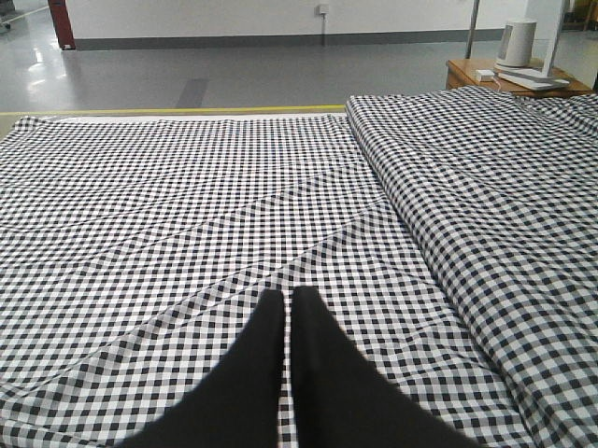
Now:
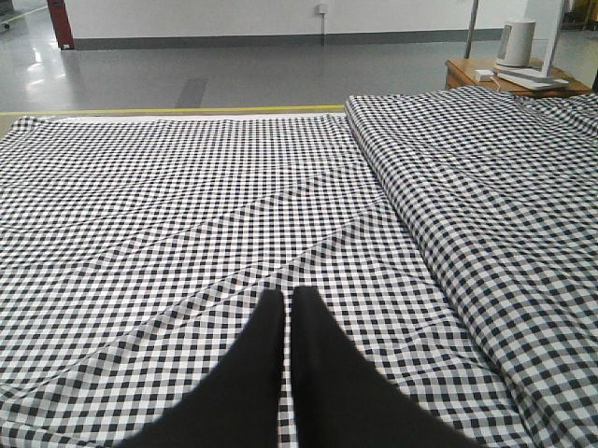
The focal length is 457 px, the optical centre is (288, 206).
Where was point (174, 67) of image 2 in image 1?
[175, 67]
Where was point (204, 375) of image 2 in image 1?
[205, 375]
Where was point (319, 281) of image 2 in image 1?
[319, 281]
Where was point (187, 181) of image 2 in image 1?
[188, 181]
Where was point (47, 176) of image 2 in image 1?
[48, 176]
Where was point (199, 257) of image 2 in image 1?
[200, 257]
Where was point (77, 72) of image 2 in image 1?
[78, 72]
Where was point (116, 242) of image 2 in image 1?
[117, 242]
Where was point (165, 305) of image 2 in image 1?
[166, 305]
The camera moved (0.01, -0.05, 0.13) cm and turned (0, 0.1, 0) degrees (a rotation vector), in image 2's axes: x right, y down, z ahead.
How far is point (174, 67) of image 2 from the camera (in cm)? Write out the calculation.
In image 1: (175, 67)
Lens distortion: small
With the camera's turn undone = (175, 67) rotated by (0, -0.1, 0) degrees = (174, 67)
Parallax in x = 174 − 174 = 0 px, too small to triangulate
Depth ≈ 397.4 cm
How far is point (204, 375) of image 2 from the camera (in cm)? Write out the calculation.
In image 1: (205, 375)
Lens distortion: small
With the camera's turn undone = (205, 375) rotated by (0, -0.1, 0) degrees = (204, 375)
Parallax in x = 204 − 204 = 0 px, too small to triangulate
Depth ≈ 61.5 cm
